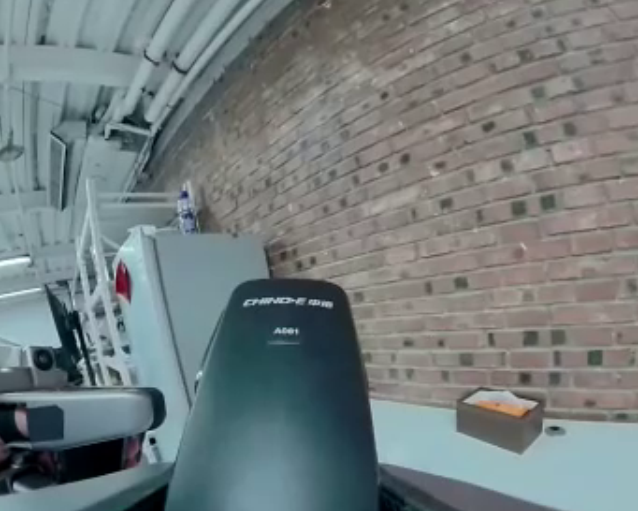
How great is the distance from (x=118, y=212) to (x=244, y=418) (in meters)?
1.746

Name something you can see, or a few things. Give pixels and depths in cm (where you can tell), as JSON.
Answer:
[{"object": "table", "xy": [601, 489]}, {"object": "handset", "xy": [277, 442], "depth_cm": 7.1}]

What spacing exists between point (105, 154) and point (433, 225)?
7.777ft

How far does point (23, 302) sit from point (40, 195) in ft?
6.152

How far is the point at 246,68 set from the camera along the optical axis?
4.711 feet

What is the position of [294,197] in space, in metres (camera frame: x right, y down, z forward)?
(-0.103, -0.255, 1.256)

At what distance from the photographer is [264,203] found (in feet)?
4.522

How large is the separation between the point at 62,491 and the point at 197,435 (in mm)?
48

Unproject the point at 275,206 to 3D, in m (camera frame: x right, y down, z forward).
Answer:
(-0.196, -0.230, 1.330)

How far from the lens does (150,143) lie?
6.436 feet

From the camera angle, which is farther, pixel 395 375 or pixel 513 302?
pixel 395 375

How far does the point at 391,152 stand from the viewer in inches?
38.13

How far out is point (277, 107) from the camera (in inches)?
51.07

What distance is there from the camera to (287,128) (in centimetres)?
126.6

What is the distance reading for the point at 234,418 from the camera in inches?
2.82

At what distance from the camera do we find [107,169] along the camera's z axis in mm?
2089

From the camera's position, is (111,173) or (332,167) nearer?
(332,167)

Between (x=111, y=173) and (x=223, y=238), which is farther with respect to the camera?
(x=111, y=173)
